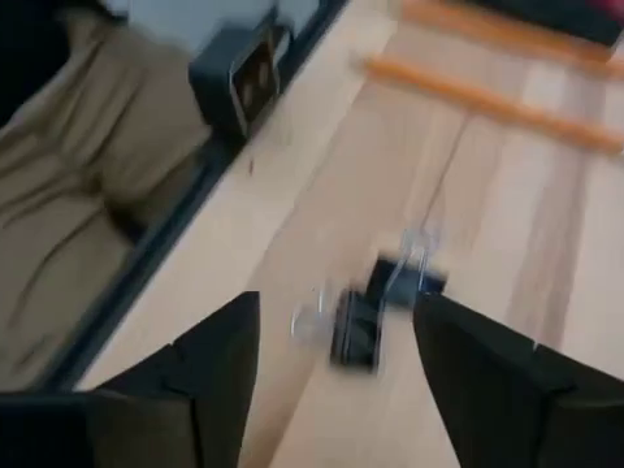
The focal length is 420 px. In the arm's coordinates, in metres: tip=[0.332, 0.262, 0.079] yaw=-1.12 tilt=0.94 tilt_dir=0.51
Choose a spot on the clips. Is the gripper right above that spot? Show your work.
Clips: at (368, 320)
Spot straight below the gripper: (335, 383)
Error right in the image ≈ 0.015 m
Error up in the image ≈ 0.024 m
Image right, in the arm's axes = (cos(yaw), sin(yaw)) = (cos(-1.12), sin(-1.12)) = (0.436, -0.900)
Image up, in the arm's axes = (-sin(yaw), cos(yaw)) = (0.900, 0.436)
Move = error right × image right + error up × image up = 0.015 × (0.436, -0.900) + 0.024 × (0.900, 0.436) = (0.028, -0.003) m
New position = tip + move = (0.332, 0.262) + (0.028, -0.003) = (0.360, 0.259) m
Length of the move = √(0.028² + (-0.003)²) = 0.028 m
Lined up (within 0.02 m)? 0.028 ≥ 0.02, so no
